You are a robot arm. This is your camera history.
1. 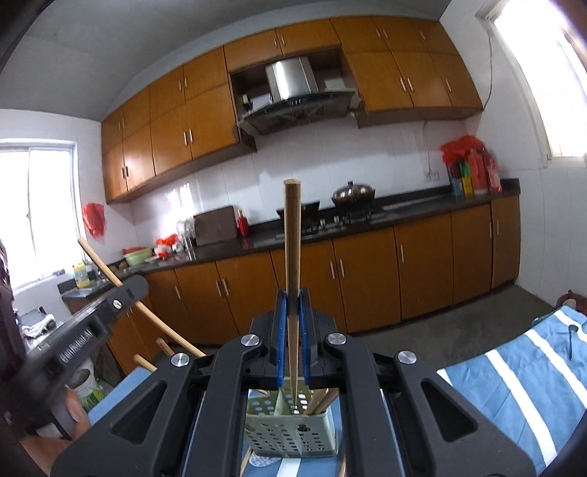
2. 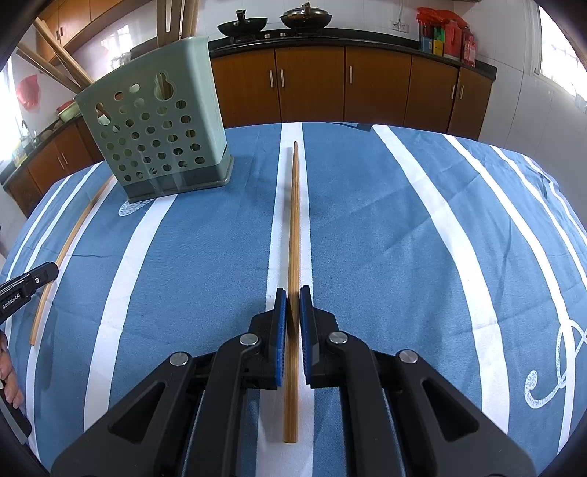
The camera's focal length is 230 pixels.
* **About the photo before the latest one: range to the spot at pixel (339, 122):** 1.7 m
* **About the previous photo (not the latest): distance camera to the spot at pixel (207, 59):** 1.4 m
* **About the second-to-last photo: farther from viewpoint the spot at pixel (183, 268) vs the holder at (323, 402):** the spot at pixel (183, 268)
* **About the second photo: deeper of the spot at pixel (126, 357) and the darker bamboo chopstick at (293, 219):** the darker bamboo chopstick at (293, 219)
